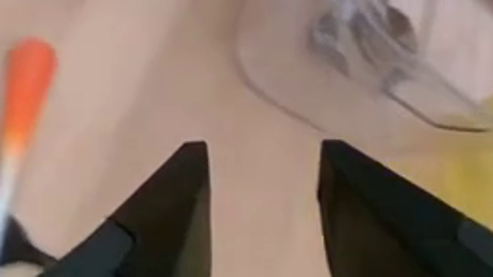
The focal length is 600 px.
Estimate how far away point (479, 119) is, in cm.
45.1
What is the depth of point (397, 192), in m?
0.08
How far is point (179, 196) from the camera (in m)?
0.08
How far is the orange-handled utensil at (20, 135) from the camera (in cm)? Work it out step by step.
Physical size ≈ 9.4 cm
Edges: (3, 246), (35, 40)
Size in the image = √((35 - 3)² + (246 - 40)²) = 208 px
Depth = focal length × physical size / size in the image = 600 × 9.4 / 208 = 27.1 cm
